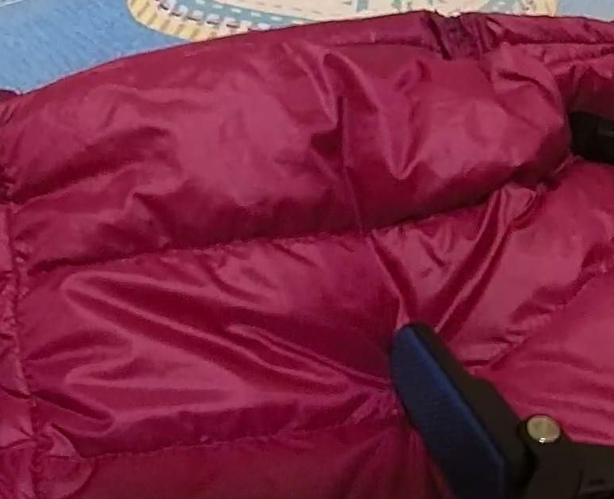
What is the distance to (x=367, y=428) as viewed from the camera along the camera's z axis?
0.102 metres

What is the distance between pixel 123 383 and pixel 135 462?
0.058 feet

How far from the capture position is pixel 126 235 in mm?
109

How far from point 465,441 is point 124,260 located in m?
0.085

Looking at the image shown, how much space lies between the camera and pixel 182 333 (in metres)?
0.102

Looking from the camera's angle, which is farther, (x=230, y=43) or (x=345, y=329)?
(x=230, y=43)

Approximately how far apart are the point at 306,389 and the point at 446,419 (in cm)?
3.2

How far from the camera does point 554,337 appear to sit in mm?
114

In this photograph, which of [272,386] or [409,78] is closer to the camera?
[272,386]

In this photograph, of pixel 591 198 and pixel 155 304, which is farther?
pixel 591 198

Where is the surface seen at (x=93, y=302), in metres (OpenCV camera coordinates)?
(-0.047, 0.013, 0.101)

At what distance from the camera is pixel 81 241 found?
0.107 m

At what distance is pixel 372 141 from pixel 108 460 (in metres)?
0.097

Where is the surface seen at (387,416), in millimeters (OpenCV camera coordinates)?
(20, 38, 104)

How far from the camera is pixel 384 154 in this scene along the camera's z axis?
120 mm

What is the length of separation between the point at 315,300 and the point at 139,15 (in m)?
0.226

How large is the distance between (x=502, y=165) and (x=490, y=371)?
5.4 cm

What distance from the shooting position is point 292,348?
0.106 meters

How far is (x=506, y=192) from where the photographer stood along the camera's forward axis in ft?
0.420

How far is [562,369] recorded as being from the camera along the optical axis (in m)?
0.107

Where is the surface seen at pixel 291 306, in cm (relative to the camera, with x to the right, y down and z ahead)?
(-0.3, 1.3, 10.8)
